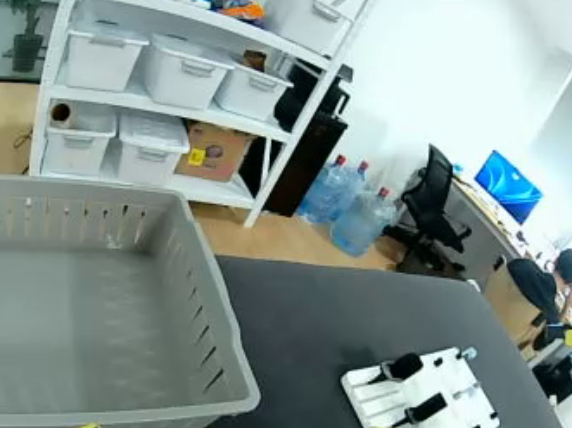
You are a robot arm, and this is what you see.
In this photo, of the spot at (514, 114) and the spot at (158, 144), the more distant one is the spot at (514, 114).
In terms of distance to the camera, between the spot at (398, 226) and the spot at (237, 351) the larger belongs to the spot at (398, 226).
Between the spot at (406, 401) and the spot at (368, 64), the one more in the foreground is the spot at (406, 401).
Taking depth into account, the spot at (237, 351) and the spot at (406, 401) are 0.26 m apart.
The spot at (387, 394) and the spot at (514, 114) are 3.39 m apart.
